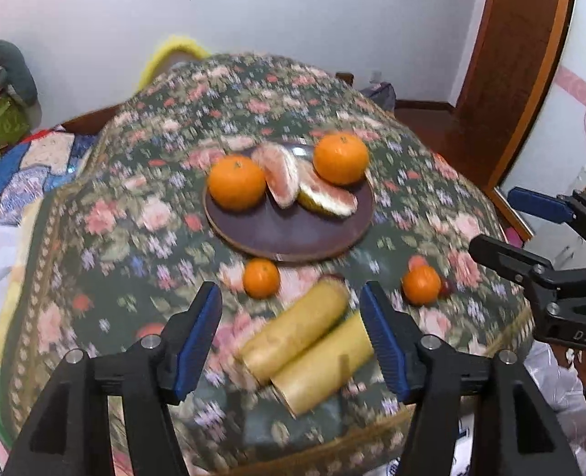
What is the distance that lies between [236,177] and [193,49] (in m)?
1.316

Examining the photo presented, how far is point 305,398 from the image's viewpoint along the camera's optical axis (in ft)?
0.539

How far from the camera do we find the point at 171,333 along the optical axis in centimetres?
8.3

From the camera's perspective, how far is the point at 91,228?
0.259m

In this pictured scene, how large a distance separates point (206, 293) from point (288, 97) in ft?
1.800

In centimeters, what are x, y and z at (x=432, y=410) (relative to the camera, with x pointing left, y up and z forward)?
(-3.3, -4.3, 5.2)

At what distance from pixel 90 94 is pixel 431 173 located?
5.397 feet

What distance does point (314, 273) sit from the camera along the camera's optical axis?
0.867 feet

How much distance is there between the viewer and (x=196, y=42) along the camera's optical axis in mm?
1124

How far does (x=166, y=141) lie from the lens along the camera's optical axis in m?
0.430

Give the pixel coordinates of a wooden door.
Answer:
(519, 37)

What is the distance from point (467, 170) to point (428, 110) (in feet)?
2.575

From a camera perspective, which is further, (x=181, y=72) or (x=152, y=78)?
(x=152, y=78)

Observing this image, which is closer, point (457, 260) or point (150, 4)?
point (457, 260)

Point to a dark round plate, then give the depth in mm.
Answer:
(292, 237), 291 mm

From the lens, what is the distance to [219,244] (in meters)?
0.281

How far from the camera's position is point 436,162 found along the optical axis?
1.404 feet

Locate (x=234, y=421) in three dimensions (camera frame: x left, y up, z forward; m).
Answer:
(0.042, -0.134, 0.168)

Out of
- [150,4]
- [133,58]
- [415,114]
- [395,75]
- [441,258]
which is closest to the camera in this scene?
[441,258]
